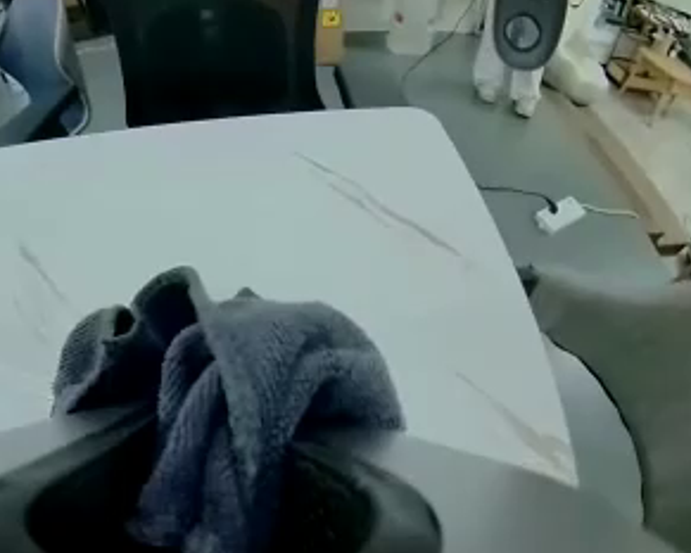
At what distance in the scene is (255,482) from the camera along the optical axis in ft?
0.25

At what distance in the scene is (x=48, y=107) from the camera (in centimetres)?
41.5

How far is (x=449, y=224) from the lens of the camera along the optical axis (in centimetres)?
27.7

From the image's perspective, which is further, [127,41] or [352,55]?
[352,55]

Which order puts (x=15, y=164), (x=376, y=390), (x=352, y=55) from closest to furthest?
(x=376, y=390) → (x=15, y=164) → (x=352, y=55)

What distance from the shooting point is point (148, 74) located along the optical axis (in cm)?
62.7

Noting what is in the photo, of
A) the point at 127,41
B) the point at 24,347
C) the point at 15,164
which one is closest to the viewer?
the point at 24,347

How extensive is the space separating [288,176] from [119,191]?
0.483 feet

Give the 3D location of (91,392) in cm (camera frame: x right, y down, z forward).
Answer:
(-6.9, 3.6, 8.4)

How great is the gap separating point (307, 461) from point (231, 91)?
804 mm

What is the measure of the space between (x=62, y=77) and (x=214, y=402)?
1070 millimetres

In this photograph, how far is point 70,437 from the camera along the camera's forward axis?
0.201ft

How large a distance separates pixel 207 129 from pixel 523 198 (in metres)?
1.51

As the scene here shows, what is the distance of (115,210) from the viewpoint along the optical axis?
0.805 feet

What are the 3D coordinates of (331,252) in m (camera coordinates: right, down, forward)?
(-0.009, -0.016, 0.250)

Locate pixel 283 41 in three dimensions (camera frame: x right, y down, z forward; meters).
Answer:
(-0.098, -0.482, 0.646)

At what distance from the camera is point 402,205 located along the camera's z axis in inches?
11.08

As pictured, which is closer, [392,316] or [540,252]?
[392,316]

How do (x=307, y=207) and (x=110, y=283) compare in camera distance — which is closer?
(x=110, y=283)

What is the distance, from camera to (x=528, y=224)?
144.8 centimetres

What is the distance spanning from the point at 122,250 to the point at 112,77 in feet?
7.89

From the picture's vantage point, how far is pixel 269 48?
65.0cm

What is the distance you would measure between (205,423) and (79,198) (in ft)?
0.91
